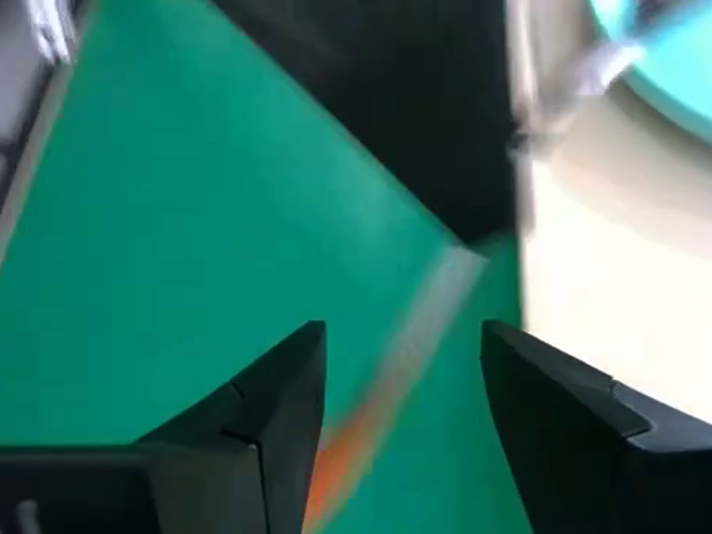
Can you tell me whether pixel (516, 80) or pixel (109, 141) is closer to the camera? Pixel (516, 80) is nearer.
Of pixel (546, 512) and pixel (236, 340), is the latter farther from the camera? Yes.
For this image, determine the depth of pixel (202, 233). Roughly 27.3 cm.
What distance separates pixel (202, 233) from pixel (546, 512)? Approximately 23.6 cm.
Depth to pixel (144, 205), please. I'd say 29.0 cm.
